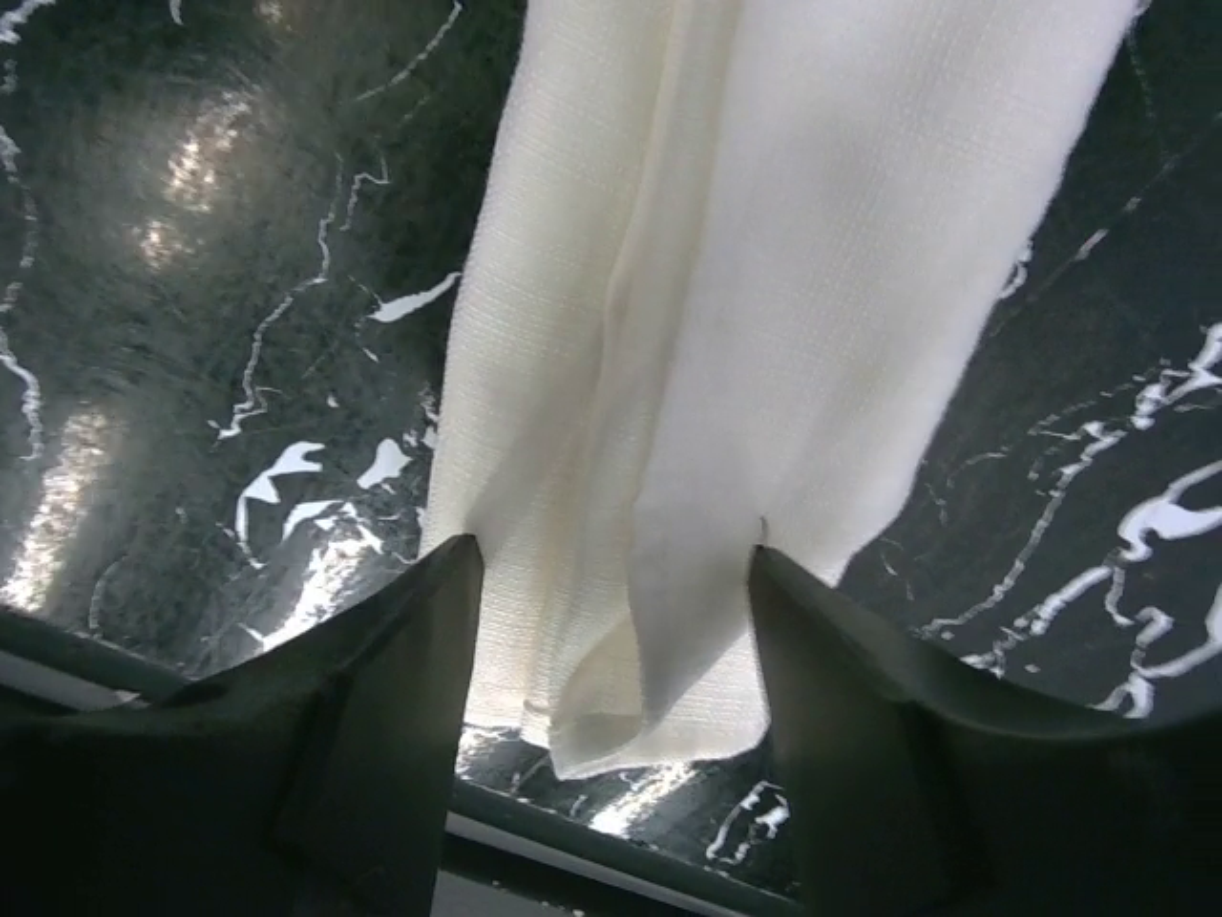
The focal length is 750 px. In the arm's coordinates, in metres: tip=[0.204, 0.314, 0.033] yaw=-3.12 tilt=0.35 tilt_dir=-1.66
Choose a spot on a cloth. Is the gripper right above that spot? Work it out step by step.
Cloth: pixel (760, 211)
Spot straight below the gripper: (609, 564)
Offset right in the image ≈ 0.023 m
Offset up in the image ≈ 0.068 m
Image right, in the arm's axes = (cos(yaw), sin(yaw)) = (cos(-3.12), sin(-3.12)) = (-1.000, -0.022)
Image up, in the arm's axes = (-sin(yaw), cos(yaw)) = (0.022, -1.000)
Move = offset right × image right + offset up × image up = 0.023 × (-1.000, -0.022) + 0.068 × (0.022, -1.000) = (-0.022, -0.069) m
Target = tip + move = (0.204, 0.314) + (-0.022, -0.069) = (0.182, 0.245) m
Distance to move = √((-0.022)² + (-0.069)²) = 0.072 m
Lined up (within 0.02 m)? 0.072 ≥ 0.02, so no
